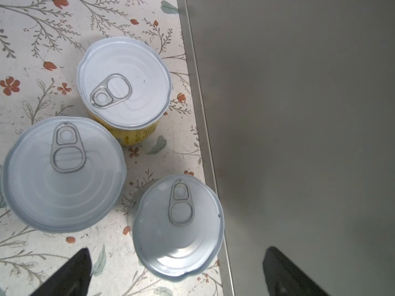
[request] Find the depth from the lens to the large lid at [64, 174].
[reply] 11.8 centimeters
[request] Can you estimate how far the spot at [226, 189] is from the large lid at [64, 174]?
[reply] 14.8 centimeters
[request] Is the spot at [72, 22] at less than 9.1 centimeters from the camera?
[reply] no
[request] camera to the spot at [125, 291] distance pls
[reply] 17.0 centimeters
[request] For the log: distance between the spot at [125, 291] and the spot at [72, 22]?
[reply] 27.0 centimeters
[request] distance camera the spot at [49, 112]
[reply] 17.0 centimeters
